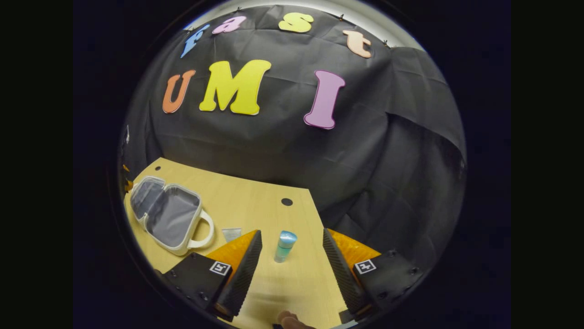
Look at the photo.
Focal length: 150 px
i need the depth for pixel x=220, y=153
A: 0.663 m B: 0.378 m
A: 0.663 m
quick q: the table at x=256, y=201 under 0.3 m from the cam?
A: No B: Yes
A: No
I want to know how far the table at x=256, y=201 is from the small blue-capped bottle at x=285, y=246.
A: 0.636 m B: 1.152 m C: 0.351 m
C: 0.351 m
Judge whether the small blue-capped bottle at x=285, y=246 lies more than 0.37 m away from the camera.
A: Yes B: No
B: No
